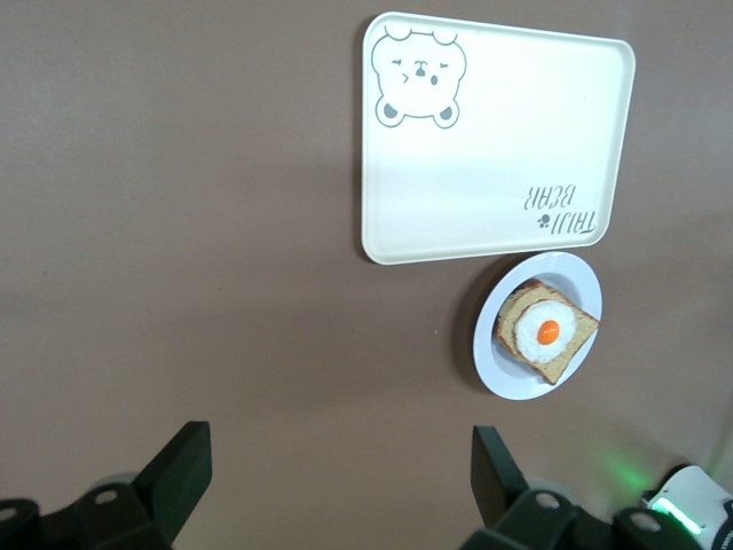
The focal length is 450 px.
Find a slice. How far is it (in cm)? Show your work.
Position in the image: (533, 292)
Endpoints: (517, 359), (565, 295)
Apparent size = √((565 - 517)² + (359 - 295)²) = 80 px
True size ≈ 10.8 cm
Depth = focal length · true size / apparent size = 450 · 10.8 / 80 = 60.8 cm
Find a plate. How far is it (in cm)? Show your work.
Position in the image: (495, 123)
Endpoints: (498, 25), (498, 253)
Apparent size = 253 - 25 = 228 px
True size ≈ 26.9 cm
Depth = focal length · true size / apparent size = 450 · 26.9 / 228 = 53.1 cm
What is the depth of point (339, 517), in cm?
61.9
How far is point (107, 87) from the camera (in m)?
0.389
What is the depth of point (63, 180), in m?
0.396
